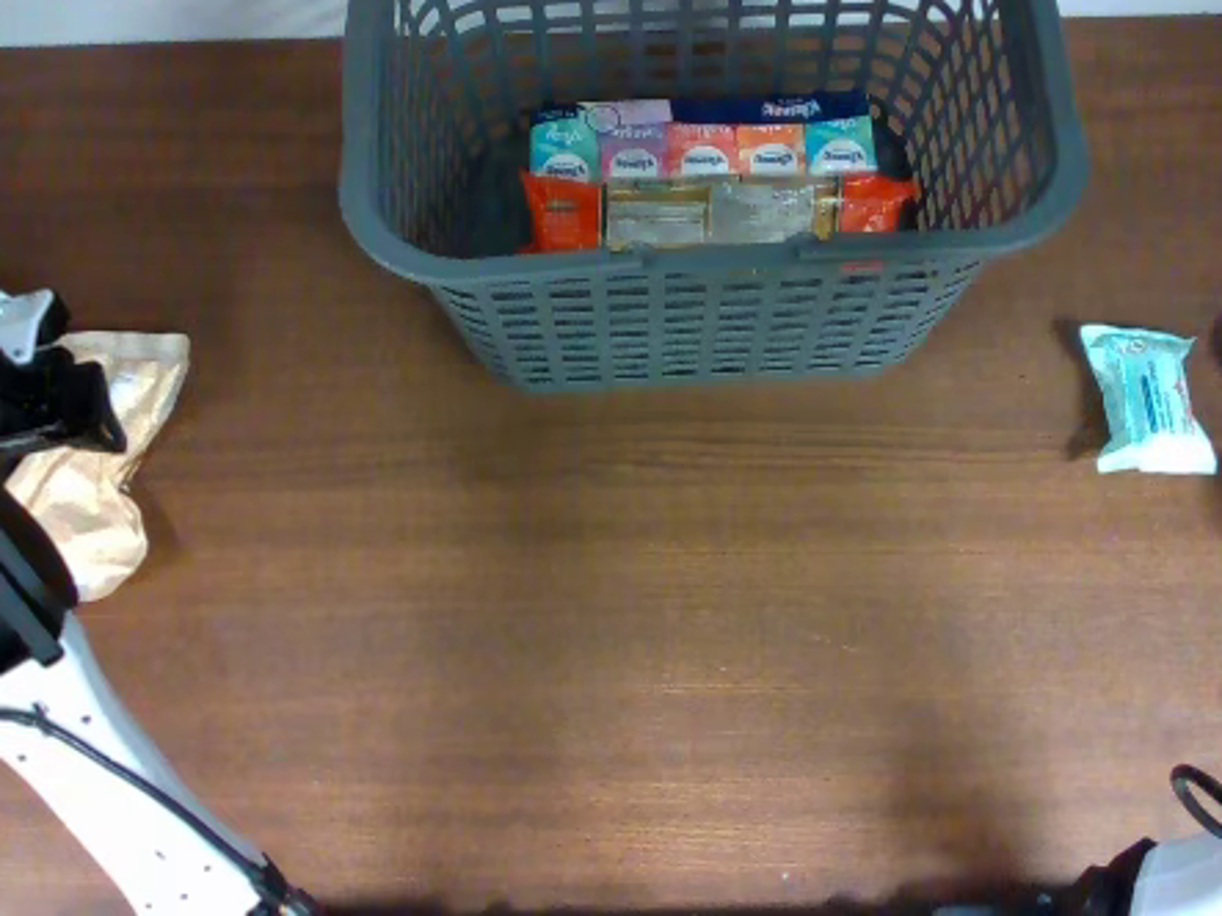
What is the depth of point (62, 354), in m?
0.871
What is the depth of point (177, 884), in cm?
65.2
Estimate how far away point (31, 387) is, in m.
0.858
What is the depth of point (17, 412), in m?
0.846
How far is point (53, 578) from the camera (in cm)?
59.8
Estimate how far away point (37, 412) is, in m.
0.852
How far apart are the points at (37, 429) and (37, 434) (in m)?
0.004
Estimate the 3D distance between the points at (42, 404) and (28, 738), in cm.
31.8
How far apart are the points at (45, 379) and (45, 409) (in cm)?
2.5
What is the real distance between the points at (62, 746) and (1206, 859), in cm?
57.0
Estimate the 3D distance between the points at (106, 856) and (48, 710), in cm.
8.7
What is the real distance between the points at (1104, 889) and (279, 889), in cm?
46.0
